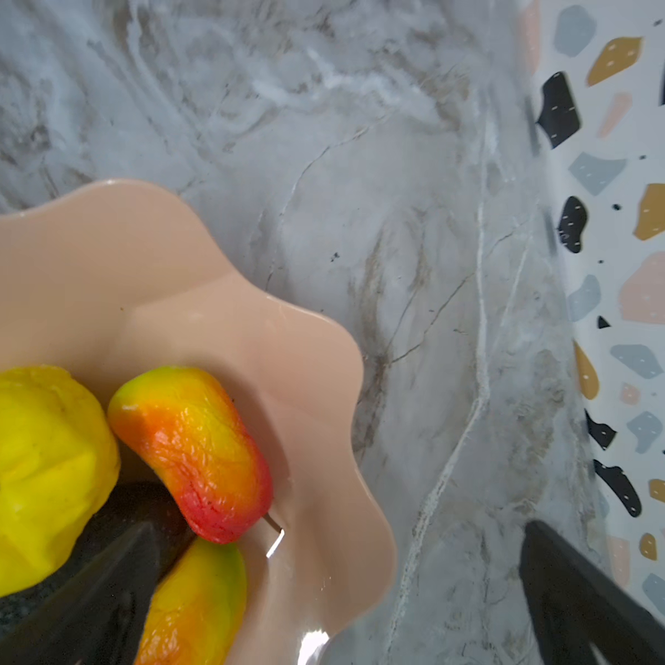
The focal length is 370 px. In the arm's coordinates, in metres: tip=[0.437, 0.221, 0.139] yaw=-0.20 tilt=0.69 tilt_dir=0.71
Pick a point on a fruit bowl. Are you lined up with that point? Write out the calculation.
Fruit bowl: at (99, 285)
Where the gripper would land if it went straight down: (259, 464)
Gap right in the picture: about -0.061 m
Gap up in the picture: about 0.070 m
Picture right, in the arm's axes = (cos(yaw), sin(yaw)) = (cos(-0.20), sin(-0.20)) = (0.980, -0.199)
Picture up, in the arm's axes = (-sin(yaw), cos(yaw)) = (0.199, 0.980)
Move = gap right * picture right + gap up * picture up = -0.061 * (0.980, -0.199) + 0.070 * (0.199, 0.980) = (-0.046, 0.081) m
New position = tip + move = (0.437, 0.221) + (-0.046, 0.081) = (0.391, 0.302) m
Length of the move = sqrt((-0.046)^2 + 0.081^2) = 0.093 m
Lined up (within 0.02 m)? 0.093 >= 0.02, so no
